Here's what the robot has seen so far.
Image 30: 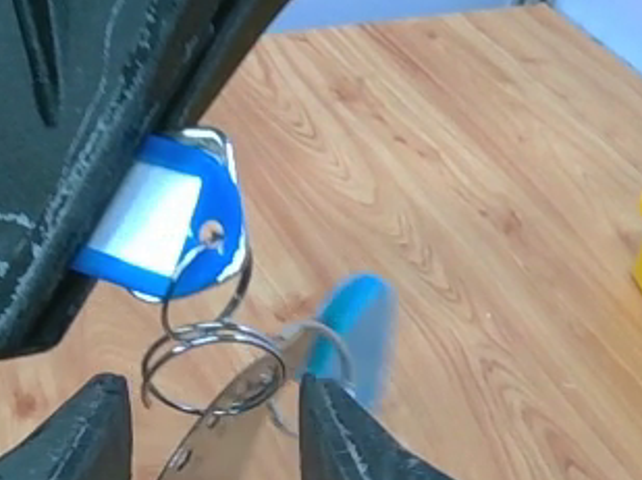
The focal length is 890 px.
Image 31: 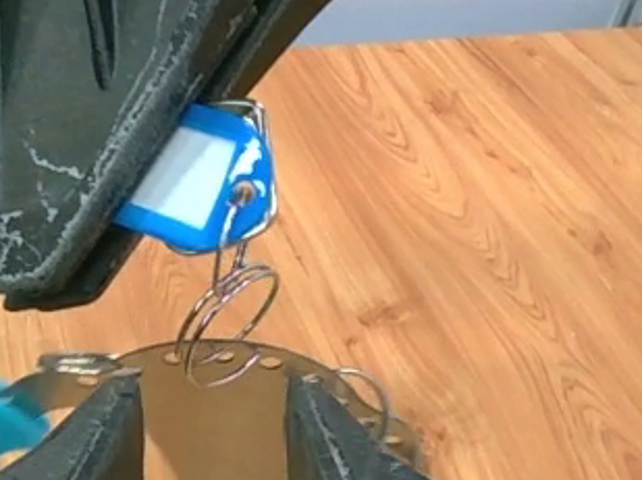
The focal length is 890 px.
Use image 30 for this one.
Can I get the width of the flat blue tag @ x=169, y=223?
2.1cm
